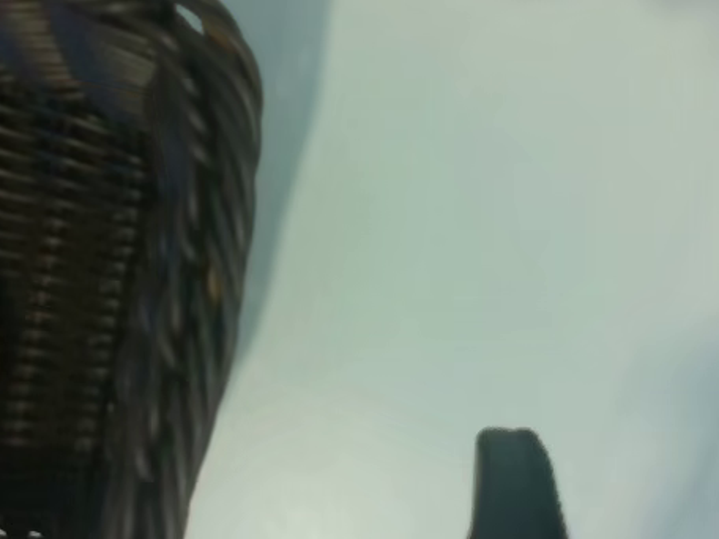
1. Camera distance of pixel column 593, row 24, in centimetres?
I'd say 29.4 centimetres.
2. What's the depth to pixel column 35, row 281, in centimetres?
30.3 centimetres from the camera.
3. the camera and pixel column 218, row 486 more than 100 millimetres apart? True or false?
True
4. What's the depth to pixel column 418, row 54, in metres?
0.298 metres or so.
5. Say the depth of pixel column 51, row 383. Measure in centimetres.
Estimated at 30.6 centimetres.
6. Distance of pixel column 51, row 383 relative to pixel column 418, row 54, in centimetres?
Just about 18.4 centimetres.
